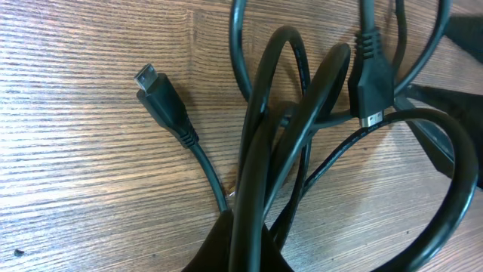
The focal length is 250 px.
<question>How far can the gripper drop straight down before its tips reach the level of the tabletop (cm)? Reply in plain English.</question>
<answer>To bring its tips level with the tabletop, the hand must descend 6 cm.</answer>
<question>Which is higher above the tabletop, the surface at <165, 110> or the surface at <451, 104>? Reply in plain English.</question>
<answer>The one that's higher is the surface at <451, 104>.</answer>
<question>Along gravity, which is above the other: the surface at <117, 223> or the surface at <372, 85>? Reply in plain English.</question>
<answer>Of the surface at <117, 223> and the surface at <372, 85>, the surface at <372, 85> is higher.</answer>
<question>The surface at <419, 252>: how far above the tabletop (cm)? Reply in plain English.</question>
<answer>Relative to the tabletop, the height of the surface at <419, 252> is 10 cm.</answer>
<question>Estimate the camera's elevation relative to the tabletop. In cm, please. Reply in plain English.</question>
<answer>The camera is 14 cm above the tabletop.</answer>
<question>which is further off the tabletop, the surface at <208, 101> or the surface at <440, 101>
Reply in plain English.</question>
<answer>The one that's higher is the surface at <440, 101>.</answer>
